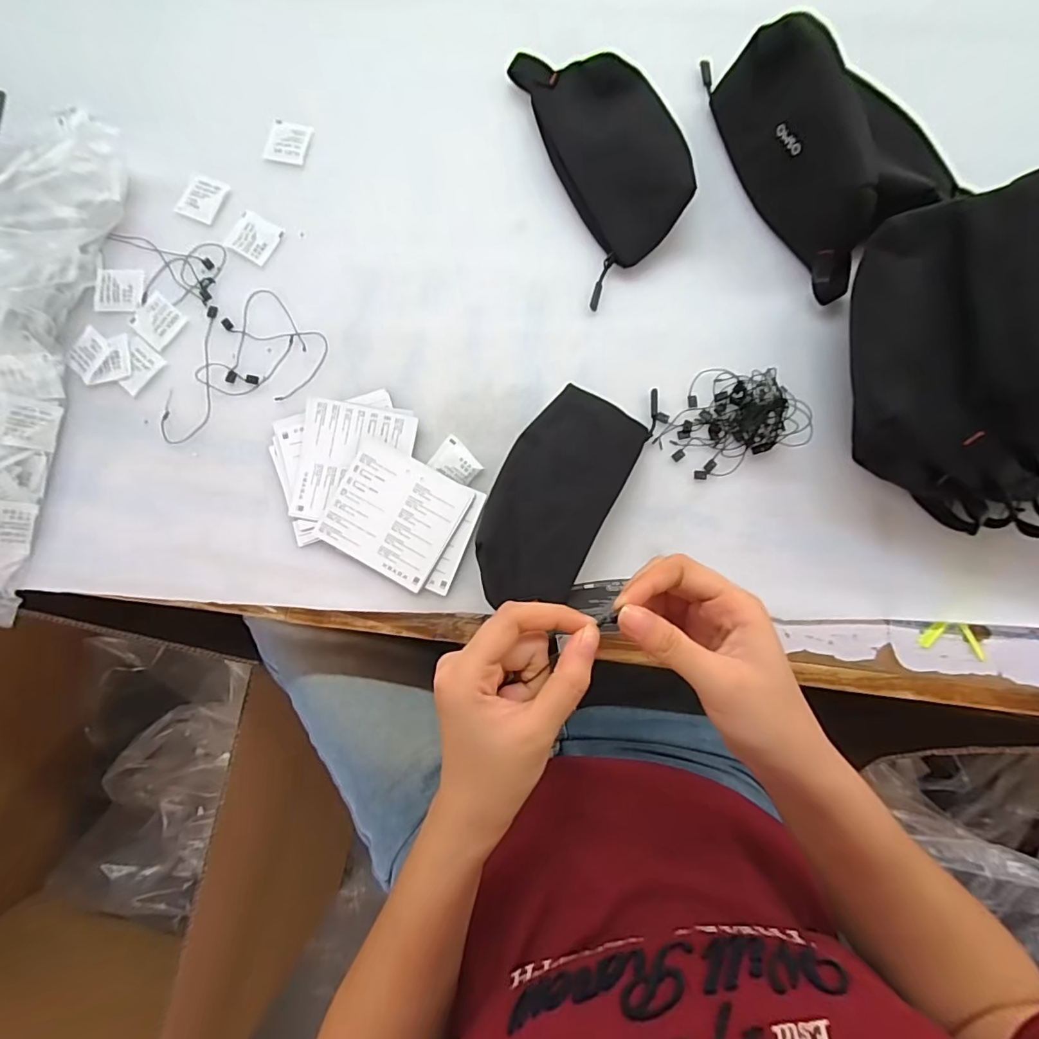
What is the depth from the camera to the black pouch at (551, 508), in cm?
37.2
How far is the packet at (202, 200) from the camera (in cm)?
46.3
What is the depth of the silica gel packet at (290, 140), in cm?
46.2
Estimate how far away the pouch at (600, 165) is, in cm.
42.1
